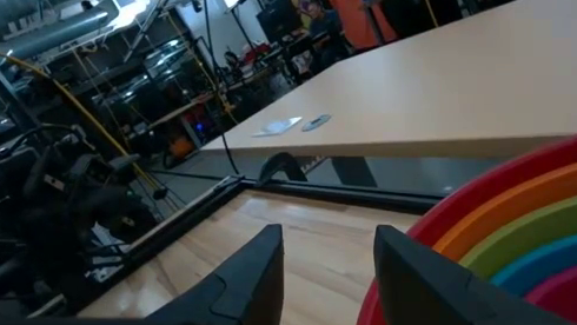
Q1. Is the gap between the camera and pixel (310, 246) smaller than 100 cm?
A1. yes

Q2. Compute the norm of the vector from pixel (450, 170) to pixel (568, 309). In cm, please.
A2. Pixel (450, 170) and pixel (568, 309) sit about 26.5 cm from each other.

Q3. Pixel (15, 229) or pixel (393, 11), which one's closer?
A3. Of pixel (393, 11) and pixel (15, 229), the one in front from the camera's view is pixel (15, 229).

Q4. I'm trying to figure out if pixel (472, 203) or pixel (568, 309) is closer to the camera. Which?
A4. Between pixel (472, 203) and pixel (568, 309), the one more in the foreground is pixel (568, 309).

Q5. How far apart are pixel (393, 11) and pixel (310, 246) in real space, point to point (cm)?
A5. The real-world distance between pixel (393, 11) and pixel (310, 246) is approximately 305.7 cm.

